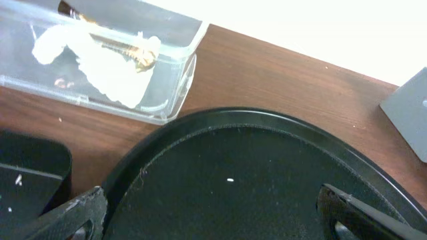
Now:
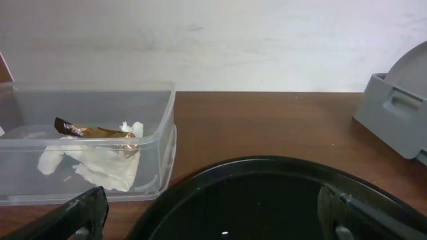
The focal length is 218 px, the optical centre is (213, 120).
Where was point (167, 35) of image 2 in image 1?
out of view
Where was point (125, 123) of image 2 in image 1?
[140, 32]
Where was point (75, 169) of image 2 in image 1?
[78, 64]
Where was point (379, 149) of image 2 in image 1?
[398, 144]
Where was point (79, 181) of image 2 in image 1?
[80, 80]
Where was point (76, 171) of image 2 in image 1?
[79, 67]
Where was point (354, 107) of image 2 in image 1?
[382, 95]
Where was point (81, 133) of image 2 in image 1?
hidden
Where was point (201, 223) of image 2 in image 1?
[206, 163]
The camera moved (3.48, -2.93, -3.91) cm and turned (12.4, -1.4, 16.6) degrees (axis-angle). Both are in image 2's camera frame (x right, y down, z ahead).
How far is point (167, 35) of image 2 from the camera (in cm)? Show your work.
In image 1: out of view, so can't triangulate
Estimated depth ≈ 54.6 cm
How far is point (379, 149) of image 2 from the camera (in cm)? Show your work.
In image 1: (398, 144)
Lens distortion: small
With the camera's turn undone = (398, 144) rotated by (-12.4, 1.4, -16.6) degrees = (417, 136)
Shift in x = 417 - 379 = 38 px
Pixels from centre = 417 - 213 = 204 px
Depth = (focal length × move right - pixels from centre × move ahead) / shift = (218 × 3.48 - 204 × (-3.91)) / 38 = (758.64 - (-797.64)) / 38 = 1556.28 / 38 = 41.0 cm
